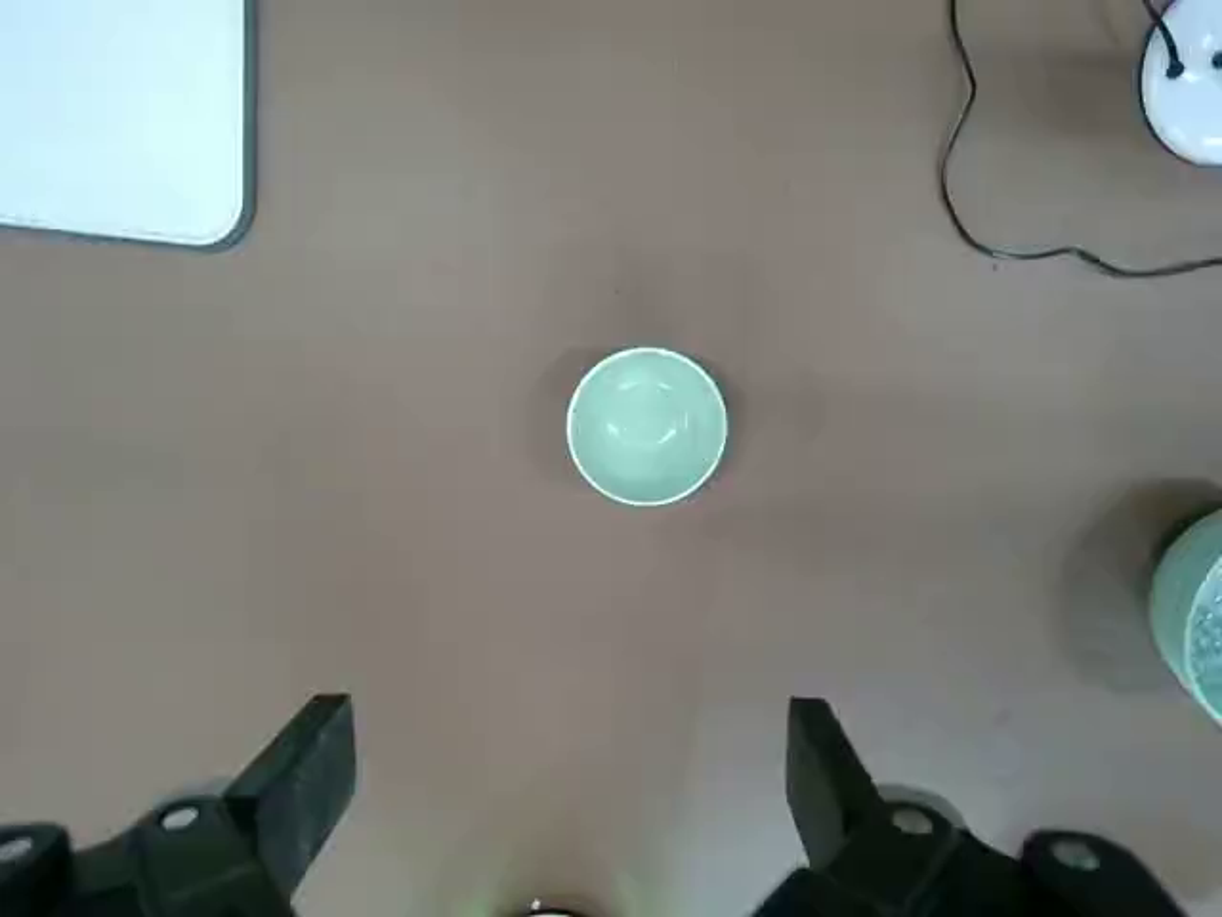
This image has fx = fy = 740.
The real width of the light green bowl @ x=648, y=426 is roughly 12 cm.
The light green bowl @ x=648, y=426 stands 4 cm high.
